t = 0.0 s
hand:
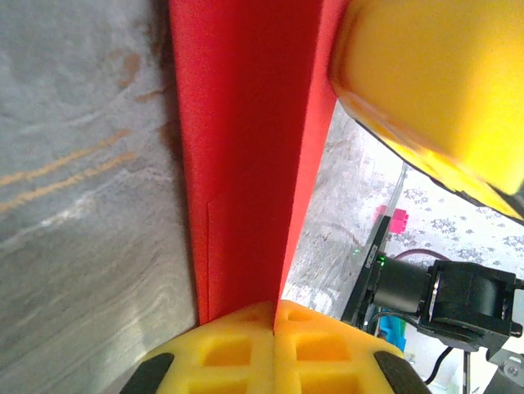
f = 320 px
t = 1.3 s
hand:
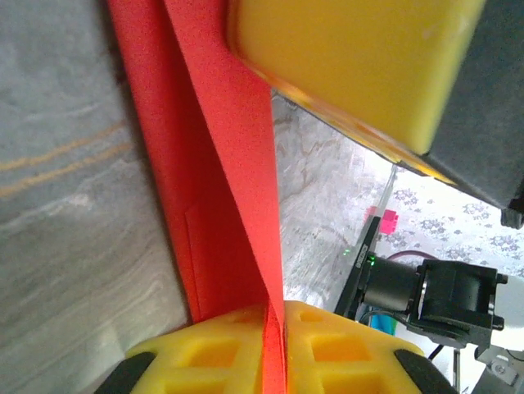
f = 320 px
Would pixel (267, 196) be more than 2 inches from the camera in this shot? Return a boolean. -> true
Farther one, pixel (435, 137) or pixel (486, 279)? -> pixel (486, 279)
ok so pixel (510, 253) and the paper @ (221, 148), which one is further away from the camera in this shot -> pixel (510, 253)
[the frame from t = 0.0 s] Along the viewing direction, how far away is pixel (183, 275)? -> 3 inches
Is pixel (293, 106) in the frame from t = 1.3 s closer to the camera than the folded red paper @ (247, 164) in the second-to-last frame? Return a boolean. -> false
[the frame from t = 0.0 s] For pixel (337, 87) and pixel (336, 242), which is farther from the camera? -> pixel (336, 242)
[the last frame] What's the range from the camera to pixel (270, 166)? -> 3 inches
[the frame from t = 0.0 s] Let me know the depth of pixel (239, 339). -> 3 inches
